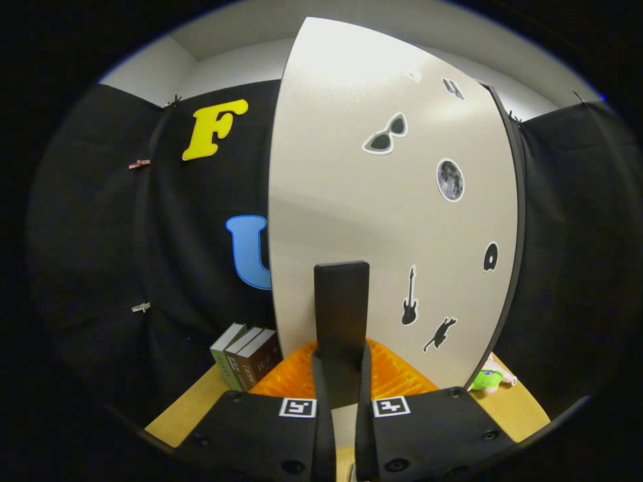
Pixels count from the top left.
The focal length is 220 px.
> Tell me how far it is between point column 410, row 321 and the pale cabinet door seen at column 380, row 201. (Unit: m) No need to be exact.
0.10
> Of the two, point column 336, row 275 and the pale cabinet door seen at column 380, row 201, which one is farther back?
pale cabinet door seen at column 380, row 201
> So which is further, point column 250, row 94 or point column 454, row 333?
point column 250, row 94
